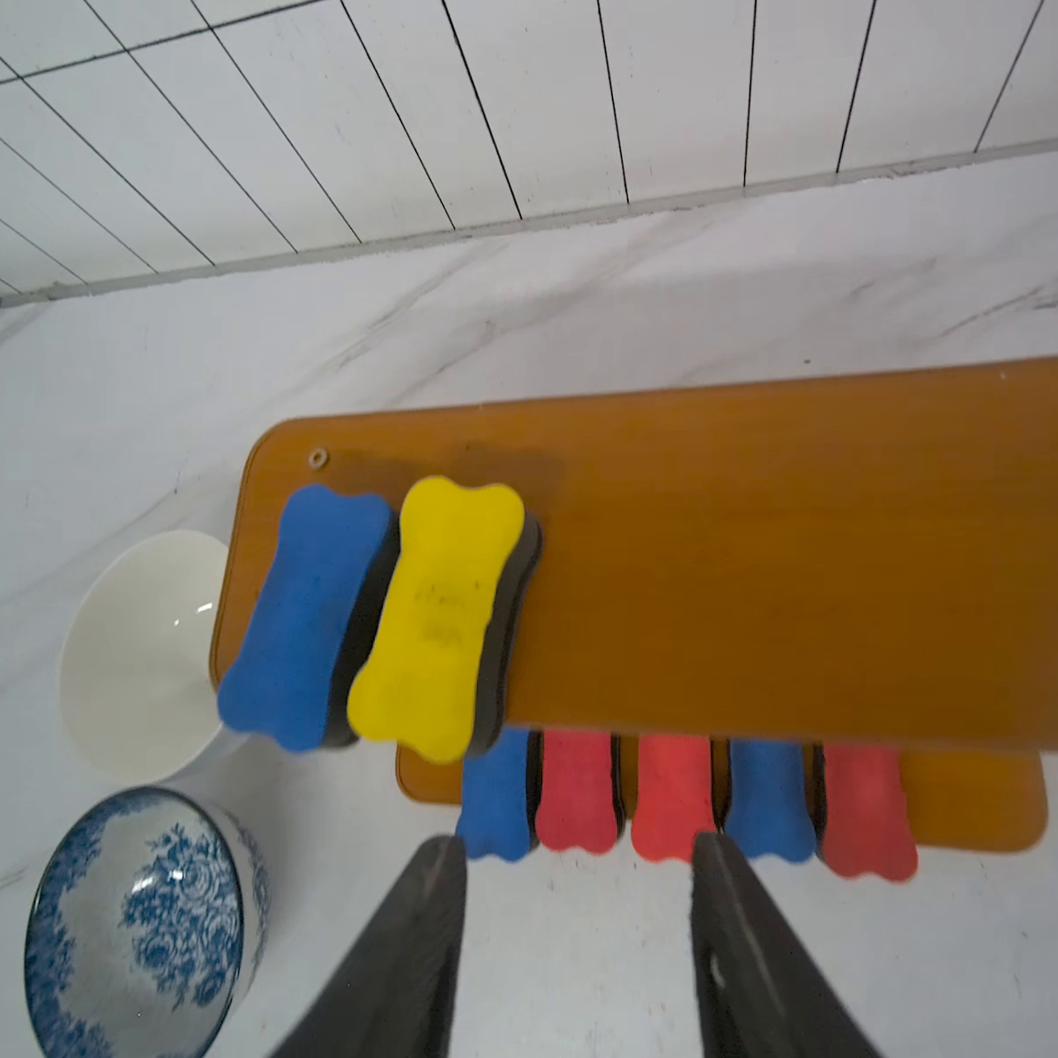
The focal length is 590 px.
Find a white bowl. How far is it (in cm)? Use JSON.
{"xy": [137, 699], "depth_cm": 33.2}
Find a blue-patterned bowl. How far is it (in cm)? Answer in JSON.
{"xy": [143, 945], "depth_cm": 30.8}
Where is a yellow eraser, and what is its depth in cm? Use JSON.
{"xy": [460, 526], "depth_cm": 16.9}
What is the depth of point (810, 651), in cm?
15.7
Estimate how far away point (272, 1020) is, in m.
0.300
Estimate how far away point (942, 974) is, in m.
0.246
